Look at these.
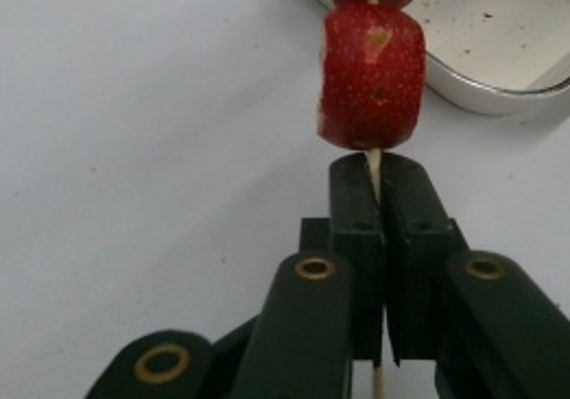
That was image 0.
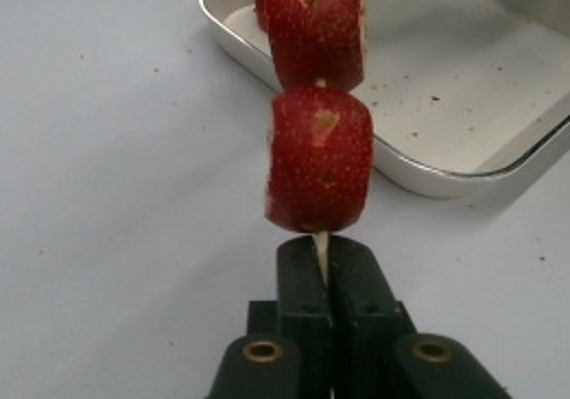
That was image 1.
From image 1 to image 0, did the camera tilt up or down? down
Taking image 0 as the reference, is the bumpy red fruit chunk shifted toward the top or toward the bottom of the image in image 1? toward the bottom
